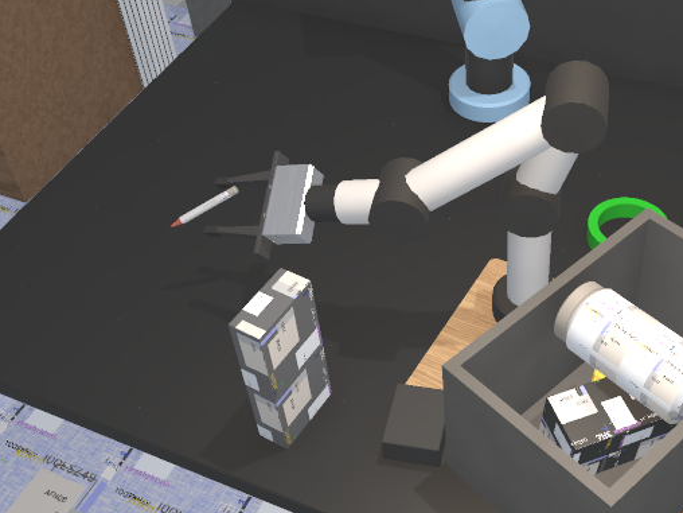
| the box located at (x=281, y=357)–the spot at (x=682, y=467) distance | 39.3 cm |
| camera-to-jar located at (x=636, y=352) distance | 88.7 cm |
| camera-to-spot at (x=124, y=326) distance | 121.4 cm |
| closer one (the spot at (x=363, y=170), the box located at (x=281, y=357)) | the box located at (x=281, y=357) |
| depth of the spot at (x=238, y=66) | 158.1 cm |
| distance from the jar located at (x=636, y=352) to the spot at (x=124, y=326) | 62.9 cm |
| the spot at (x=342, y=466) vs the spot at (x=682, y=467) nearer camera | the spot at (x=682, y=467) |
